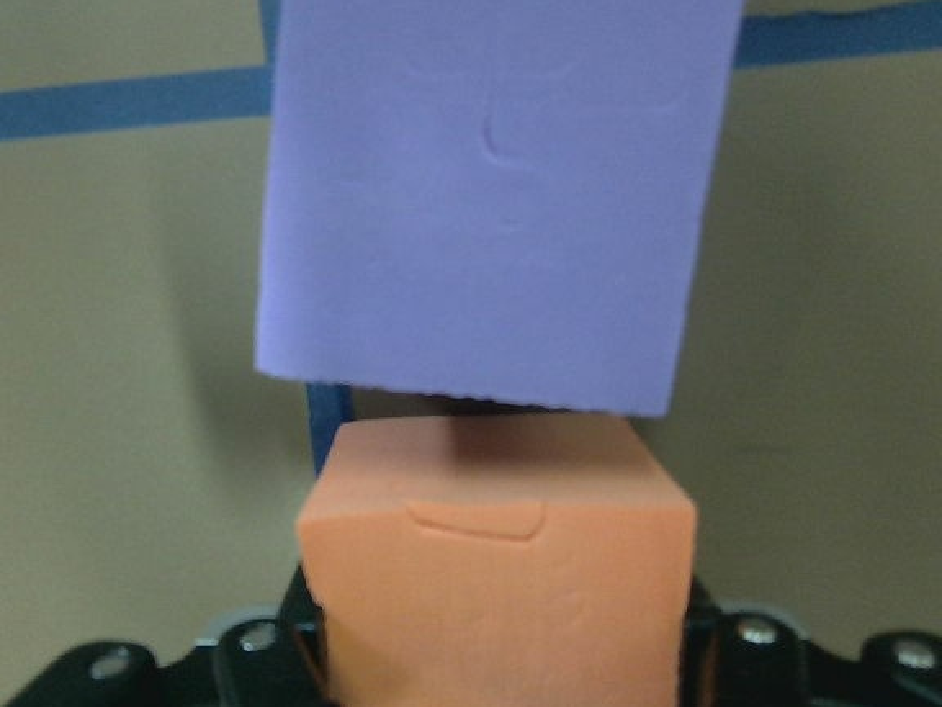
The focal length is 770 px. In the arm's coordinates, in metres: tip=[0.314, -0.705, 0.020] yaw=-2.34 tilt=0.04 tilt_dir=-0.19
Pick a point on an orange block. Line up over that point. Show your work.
Orange block: at (496, 591)
Where the gripper would land: (487, 559)
Error right in the picture ≈ 0.001 m
Error up in the picture ≈ 0.013 m, after correcting for the viewing angle (in raw pixels, the point is below the landing spot)
Picture right, in the arm's axes = (cos(yaw), sin(yaw)) = (cos(-2.34), sin(-2.34)) = (-0.696, -0.718)
Picture up, in the arm's axes = (-sin(yaw), cos(yaw)) = (0.718, -0.696)
Move = error right × picture right + error up × picture up = 0.001 × (-0.696, -0.718) + 0.013 × (0.718, -0.696) = (0.009, -0.010) m
Target = tip + move = (0.314, -0.705) + (0.009, -0.010) = (0.323, -0.715) m
Length of the move = √(0.009² + (-0.010)²) = 0.013 m
Already lined up (within 0.02 m)? 0.013 < 0.02, so yes
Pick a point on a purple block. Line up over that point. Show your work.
Purple block: at (493, 189)
Where the gripper would land: (487, 559)
Error right in the picture ≈ 0.000 m
Error up in the picture ≈ 0.072 m
Picture right, in the arm's axes = (cos(yaw), sin(yaw)) = (cos(-2.34), sin(-2.34)) = (-0.696, -0.718)
Picture up, in the arm's axes = (-sin(yaw), cos(yaw)) = (0.718, -0.696)
Move = error right × picture right + error up × picture up = 0.000 × (-0.696, -0.718) + 0.072 × (0.718, -0.696) = (0.052, -0.050) m
Target = tip + move = (0.314, -0.705) + (0.052, -0.050) = (0.366, -0.755) m
Length of the move = √(0.052² + (-0.050)²) = 0.072 m
Already lined up (within 0.02 m)? 0.072 ≥ 0.02, so no
